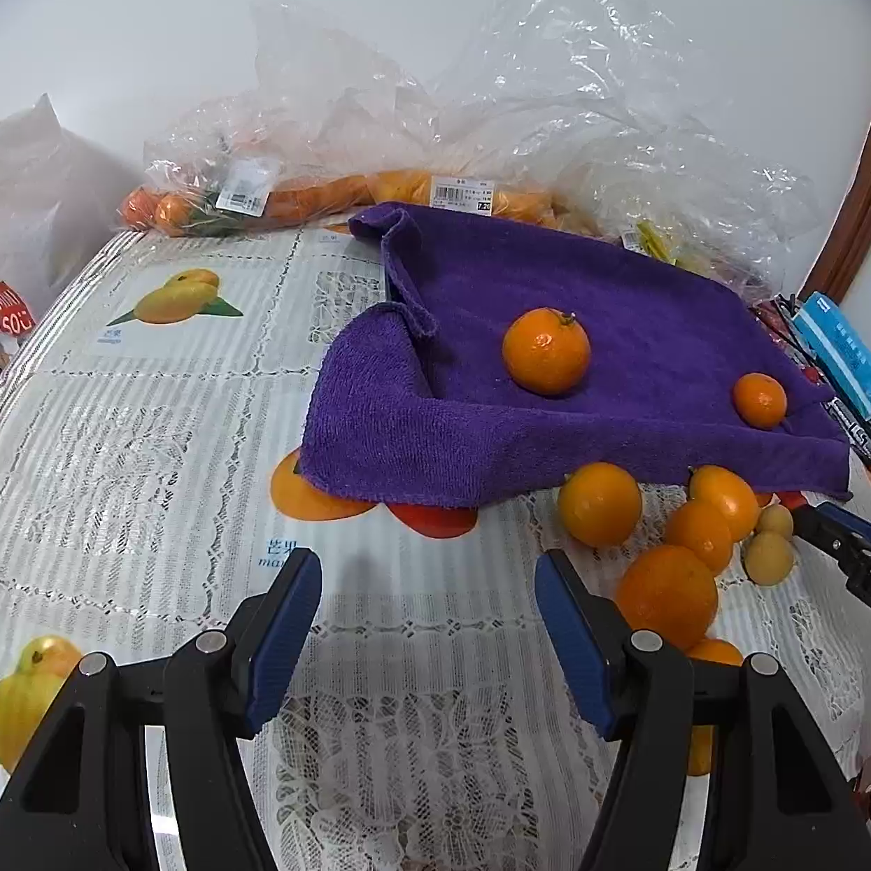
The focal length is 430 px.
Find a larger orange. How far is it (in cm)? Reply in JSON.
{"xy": [666, 595], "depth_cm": 12.6}
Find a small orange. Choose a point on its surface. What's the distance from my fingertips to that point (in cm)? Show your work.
Where the fingertips would meet: pixel (427, 559), depth ≈ 13.1 cm
Small orange: pixel (546, 348), depth ≈ 18.9 cm
Ahead = object depth - fingertip depth = 18.9 - 13.1 = 5.8 cm
Right of the fingertips ≈ 5.4 cm
Down from the fingertips ≈ -8.1 cm
Distance = sqrt(ahead^2 + right^2 + down^2) = sqrt(5.8^2 + 5.4^2 + (-8.1)^2) = 11.3 cm
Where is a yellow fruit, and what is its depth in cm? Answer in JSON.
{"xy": [168, 303], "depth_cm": 21.9}
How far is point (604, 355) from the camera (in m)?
0.248
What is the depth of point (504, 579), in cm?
15.2
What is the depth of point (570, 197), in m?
0.321
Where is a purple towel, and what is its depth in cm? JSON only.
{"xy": [418, 414], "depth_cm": 14.6}
